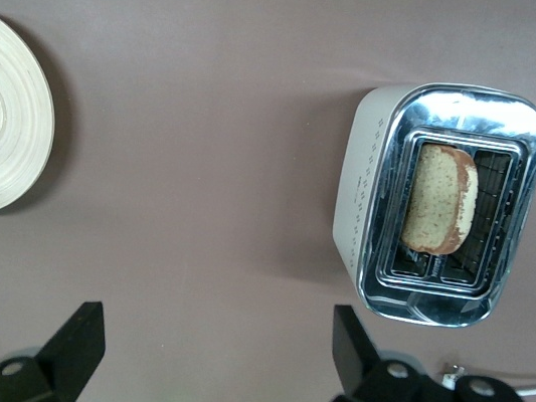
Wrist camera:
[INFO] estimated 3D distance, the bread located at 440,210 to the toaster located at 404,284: 10 cm
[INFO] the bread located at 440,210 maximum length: 10 cm
